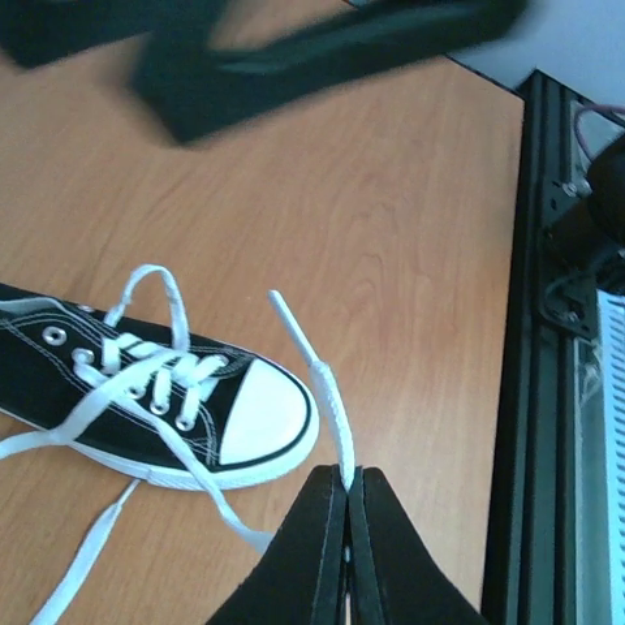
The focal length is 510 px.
> Shove the sneaker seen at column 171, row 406 away from the white toe cap seen at column 268, row 416: does it go right or left in this picture? Format: JSON
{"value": "left"}
> Seen from the reverse side of a transparent slide of this photo, which side of the sneaker is the white toe cap seen at column 268, row 416 on: right or left? Format: JSON
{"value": "left"}
